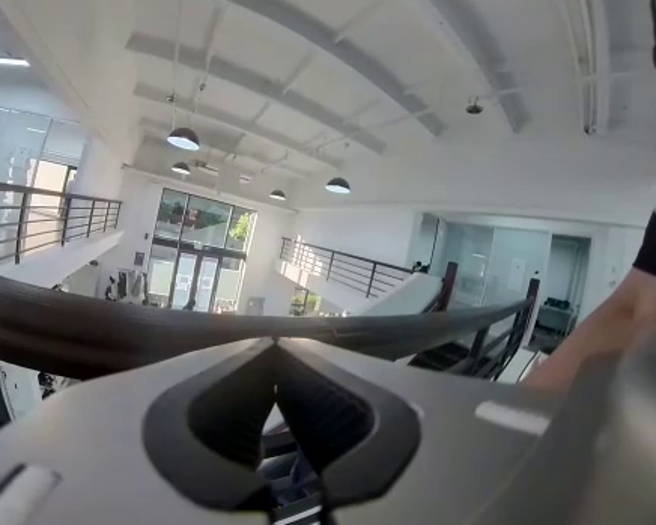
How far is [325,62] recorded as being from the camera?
2.587m

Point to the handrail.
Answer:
(24, 307)

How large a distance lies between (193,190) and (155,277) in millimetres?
2887

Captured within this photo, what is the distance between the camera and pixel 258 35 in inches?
81.38

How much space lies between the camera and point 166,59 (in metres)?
2.063

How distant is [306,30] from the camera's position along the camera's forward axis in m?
1.943

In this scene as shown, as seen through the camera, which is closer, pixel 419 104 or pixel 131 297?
pixel 419 104

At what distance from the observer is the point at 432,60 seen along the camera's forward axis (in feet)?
7.487

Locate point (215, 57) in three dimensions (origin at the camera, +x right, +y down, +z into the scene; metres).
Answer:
(-1.607, -3.217, 2.432)

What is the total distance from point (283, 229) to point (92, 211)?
523.6cm

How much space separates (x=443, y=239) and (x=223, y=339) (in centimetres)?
636.5

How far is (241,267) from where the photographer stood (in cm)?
668.6

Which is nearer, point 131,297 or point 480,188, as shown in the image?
point 480,188

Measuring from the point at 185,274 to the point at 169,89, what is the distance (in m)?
4.987

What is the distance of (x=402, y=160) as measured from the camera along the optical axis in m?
4.647

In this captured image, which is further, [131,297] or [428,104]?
[131,297]

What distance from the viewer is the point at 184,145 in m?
2.672

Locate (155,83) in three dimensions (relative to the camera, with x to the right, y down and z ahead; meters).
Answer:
(-3.177, -3.458, 2.761)
